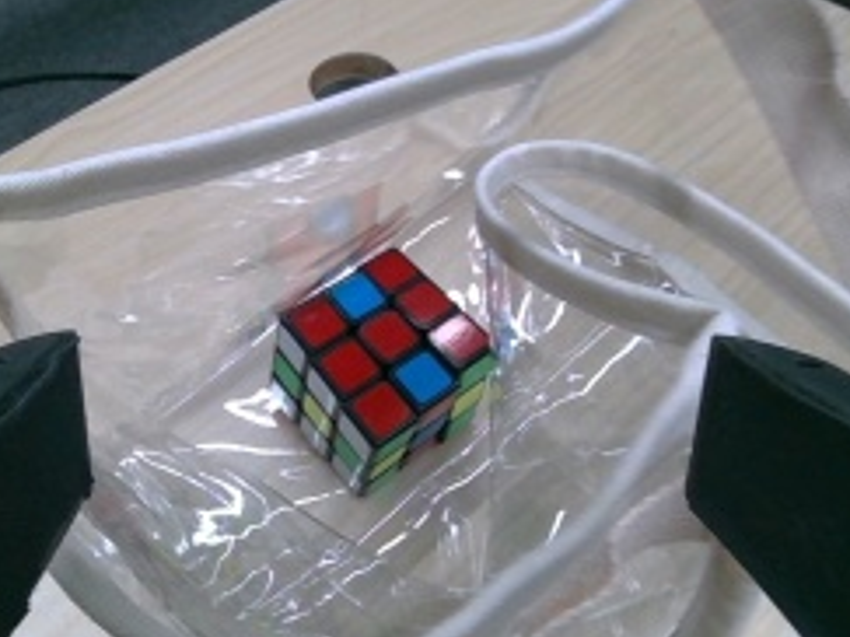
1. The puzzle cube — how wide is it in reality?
7.4 cm
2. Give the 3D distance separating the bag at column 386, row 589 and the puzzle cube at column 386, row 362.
8.0 cm
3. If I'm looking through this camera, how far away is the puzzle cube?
26.7 cm
